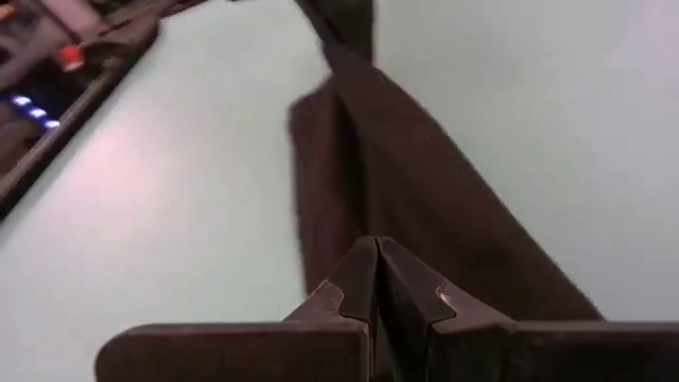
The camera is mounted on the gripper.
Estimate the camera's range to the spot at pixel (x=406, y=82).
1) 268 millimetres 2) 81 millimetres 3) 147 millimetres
1
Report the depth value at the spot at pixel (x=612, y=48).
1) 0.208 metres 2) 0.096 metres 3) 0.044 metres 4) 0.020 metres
1
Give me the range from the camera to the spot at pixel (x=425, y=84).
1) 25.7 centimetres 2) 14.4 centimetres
1
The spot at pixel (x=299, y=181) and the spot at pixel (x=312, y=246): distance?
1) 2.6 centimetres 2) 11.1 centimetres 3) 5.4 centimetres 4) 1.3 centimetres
3
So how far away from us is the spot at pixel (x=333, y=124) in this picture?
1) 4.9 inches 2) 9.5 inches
2
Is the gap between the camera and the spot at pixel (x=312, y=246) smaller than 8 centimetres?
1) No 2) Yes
1
